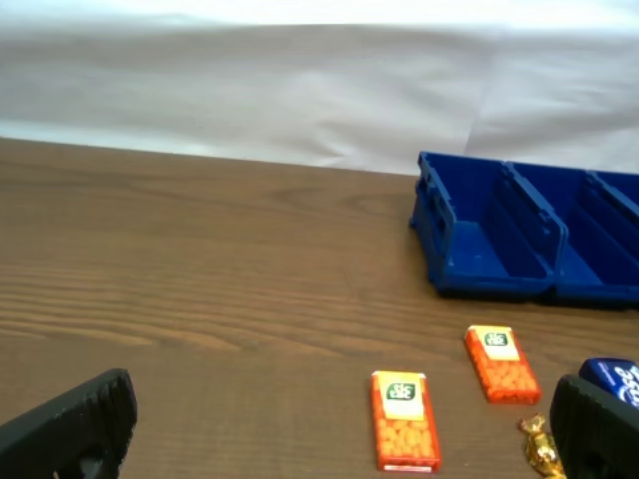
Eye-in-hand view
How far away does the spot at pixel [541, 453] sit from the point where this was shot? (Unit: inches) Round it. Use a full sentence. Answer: Looking through the camera, the spot at pixel [541, 453] is about 10in away.
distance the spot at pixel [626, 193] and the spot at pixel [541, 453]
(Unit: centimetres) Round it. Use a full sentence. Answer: Measured in 3D, the distance from the spot at pixel [626, 193] to the spot at pixel [541, 453] is 37cm.
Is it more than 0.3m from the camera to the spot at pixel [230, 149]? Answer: Yes
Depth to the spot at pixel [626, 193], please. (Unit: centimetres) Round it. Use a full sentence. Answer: Seen from the camera, the spot at pixel [626, 193] lies at a depth of 49cm.
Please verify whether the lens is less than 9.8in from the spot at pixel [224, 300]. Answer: No
